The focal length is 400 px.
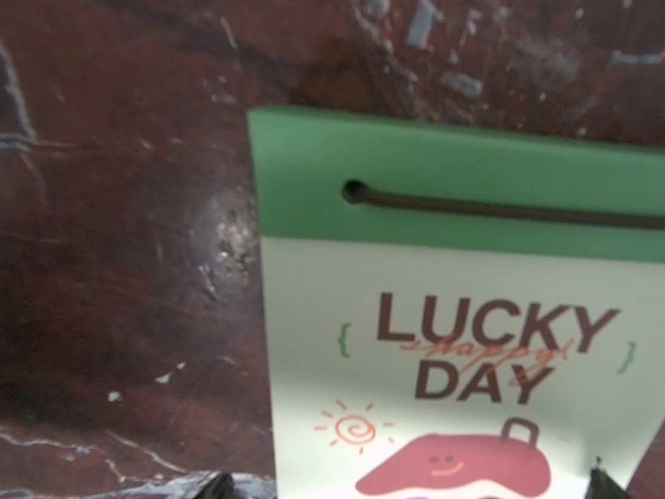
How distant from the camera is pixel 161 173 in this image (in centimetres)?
8.9

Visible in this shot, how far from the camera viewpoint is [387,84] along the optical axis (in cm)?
7.5

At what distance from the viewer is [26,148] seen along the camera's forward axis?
90 millimetres

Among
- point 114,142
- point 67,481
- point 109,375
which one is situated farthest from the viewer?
point 67,481

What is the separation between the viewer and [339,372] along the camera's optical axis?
0.279 feet

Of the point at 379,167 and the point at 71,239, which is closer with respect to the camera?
the point at 379,167

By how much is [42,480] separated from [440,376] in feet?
0.409

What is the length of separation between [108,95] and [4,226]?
0.124 feet

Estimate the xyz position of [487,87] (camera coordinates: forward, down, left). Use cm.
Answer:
(7.2, -2.8, -2.9)

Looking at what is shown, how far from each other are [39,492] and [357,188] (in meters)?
0.138

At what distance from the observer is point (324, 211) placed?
0.223 feet

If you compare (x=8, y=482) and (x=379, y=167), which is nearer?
(x=379, y=167)

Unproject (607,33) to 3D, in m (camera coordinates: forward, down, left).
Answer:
(0.065, -0.036, -0.050)

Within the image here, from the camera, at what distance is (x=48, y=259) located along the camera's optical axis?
0.101 meters

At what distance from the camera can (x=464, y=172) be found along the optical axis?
0.062 m

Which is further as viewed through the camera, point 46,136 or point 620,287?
point 46,136

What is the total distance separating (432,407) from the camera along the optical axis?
0.086 m

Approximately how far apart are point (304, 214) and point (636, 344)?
2.83 inches

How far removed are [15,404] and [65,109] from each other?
3.11 inches

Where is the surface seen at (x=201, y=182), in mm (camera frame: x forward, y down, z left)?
(88, -12, 25)

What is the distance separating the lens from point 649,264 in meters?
0.064

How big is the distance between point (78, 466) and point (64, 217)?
7.6 centimetres

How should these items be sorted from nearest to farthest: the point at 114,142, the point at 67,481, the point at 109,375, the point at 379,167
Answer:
1. the point at 379,167
2. the point at 114,142
3. the point at 109,375
4. the point at 67,481
